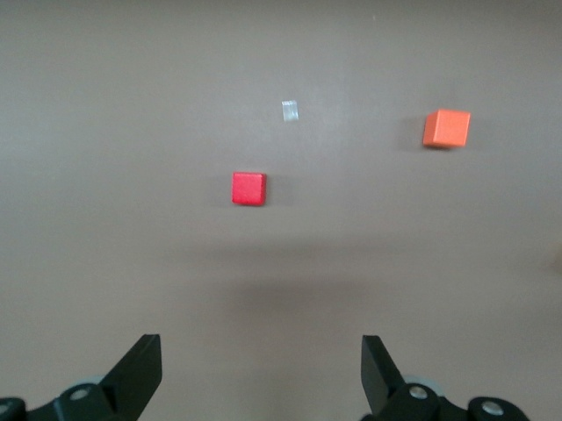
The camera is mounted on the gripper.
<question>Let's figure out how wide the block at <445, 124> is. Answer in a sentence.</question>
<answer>Edge to edge, the block at <445, 124> spans 61mm.</answer>
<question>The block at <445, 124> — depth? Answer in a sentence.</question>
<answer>In this image, the depth of the block at <445, 124> is roughly 505mm.</answer>
